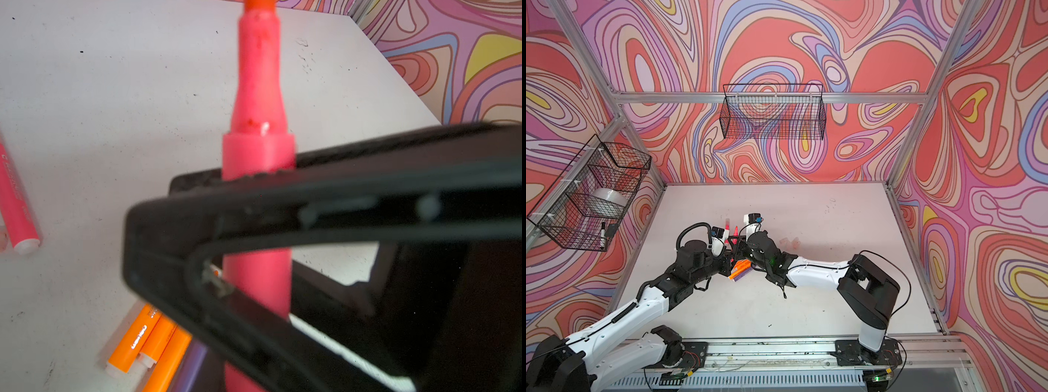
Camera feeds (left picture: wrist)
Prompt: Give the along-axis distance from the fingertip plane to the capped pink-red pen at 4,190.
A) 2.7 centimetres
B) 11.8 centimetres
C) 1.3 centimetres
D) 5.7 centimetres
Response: B

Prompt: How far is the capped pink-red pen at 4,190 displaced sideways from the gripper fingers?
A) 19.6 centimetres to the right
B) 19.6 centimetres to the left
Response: B

